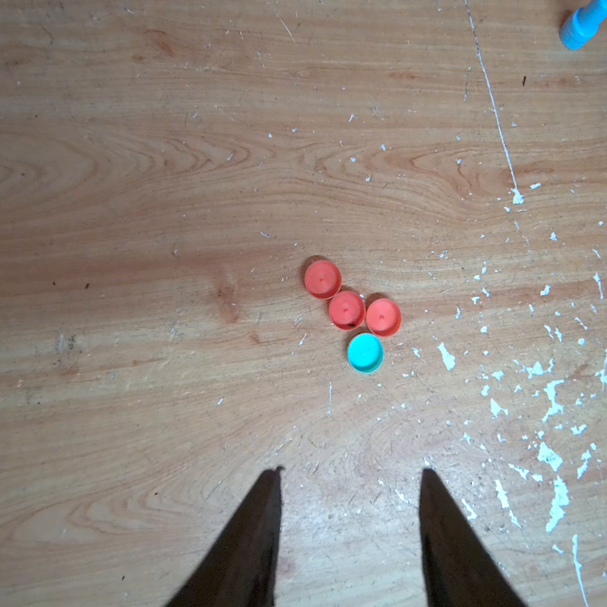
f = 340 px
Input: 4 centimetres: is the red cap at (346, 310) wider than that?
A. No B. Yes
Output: A.
